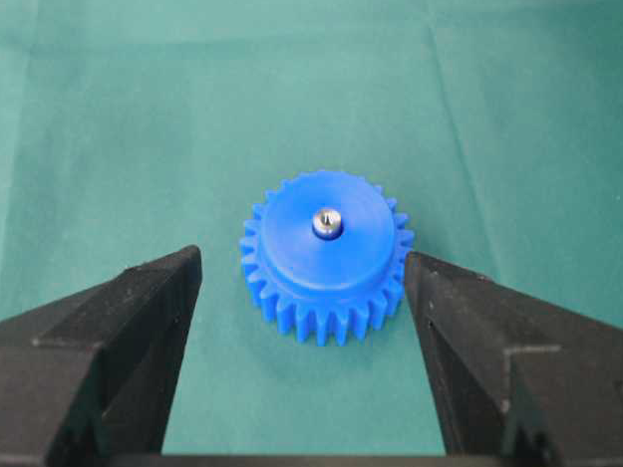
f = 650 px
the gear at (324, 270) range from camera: 27.0 centimetres
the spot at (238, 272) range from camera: 31.7 centimetres
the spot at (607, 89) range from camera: 37.3 centimetres
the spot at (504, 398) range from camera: 9.6 centimetres
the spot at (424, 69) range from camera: 38.0 centimetres
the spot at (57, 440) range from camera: 8.1 centimetres
